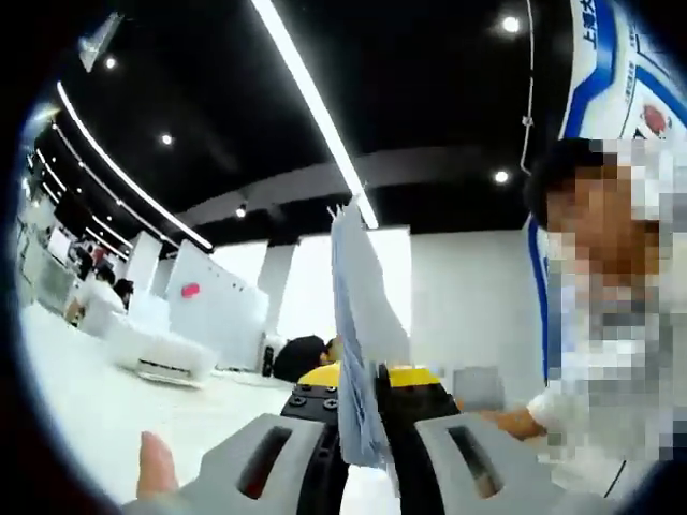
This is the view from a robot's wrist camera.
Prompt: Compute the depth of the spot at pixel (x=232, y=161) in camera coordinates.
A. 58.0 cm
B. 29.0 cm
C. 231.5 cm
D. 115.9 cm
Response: C.

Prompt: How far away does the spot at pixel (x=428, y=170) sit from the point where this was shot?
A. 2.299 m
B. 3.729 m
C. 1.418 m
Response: A.

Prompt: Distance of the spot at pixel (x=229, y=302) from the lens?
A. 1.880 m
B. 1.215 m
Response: B.

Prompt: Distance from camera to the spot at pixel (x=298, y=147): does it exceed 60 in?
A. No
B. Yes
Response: B.

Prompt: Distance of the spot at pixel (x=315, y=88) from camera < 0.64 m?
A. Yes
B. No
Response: B.

